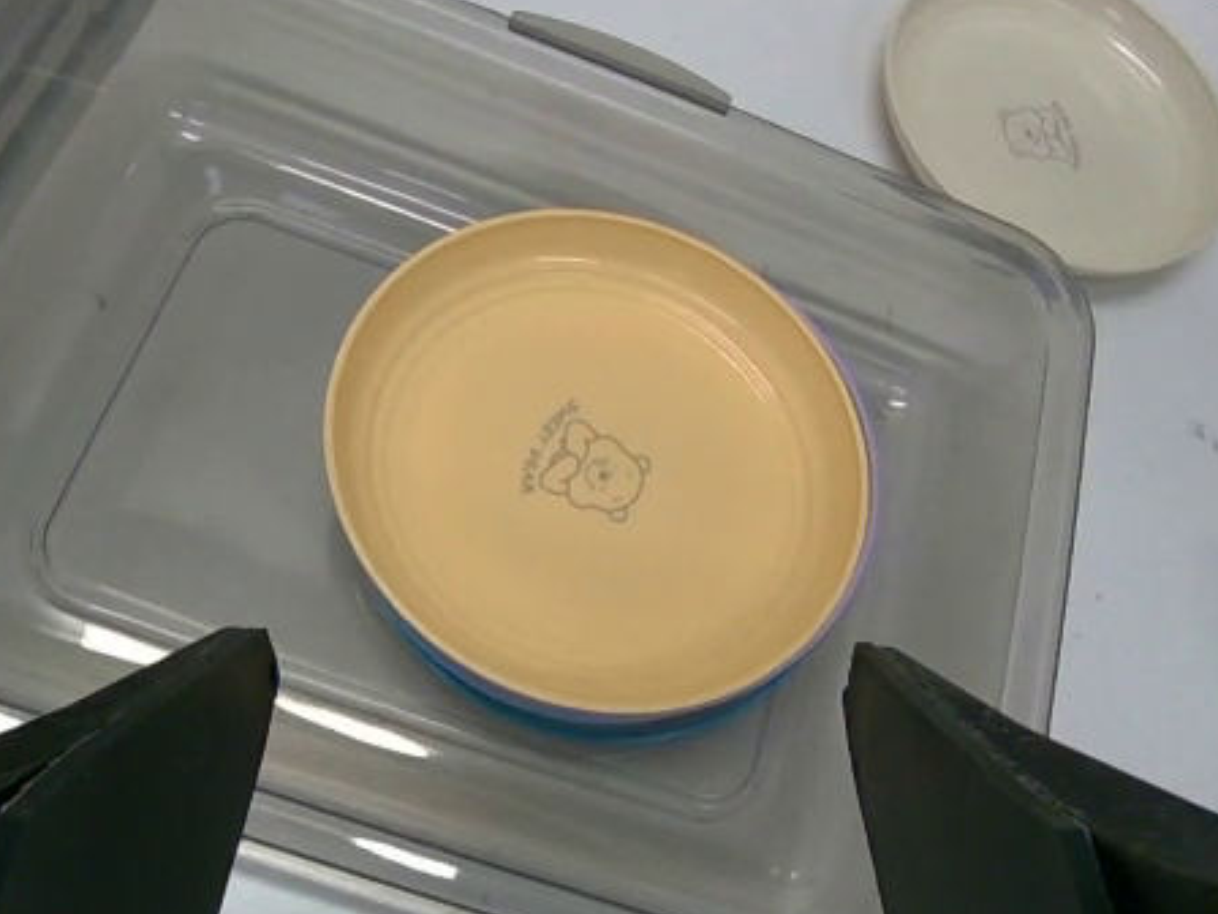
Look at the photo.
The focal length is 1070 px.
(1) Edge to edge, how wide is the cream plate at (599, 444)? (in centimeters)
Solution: ~19.5 centimeters
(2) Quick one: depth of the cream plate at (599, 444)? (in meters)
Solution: ~0.401 meters
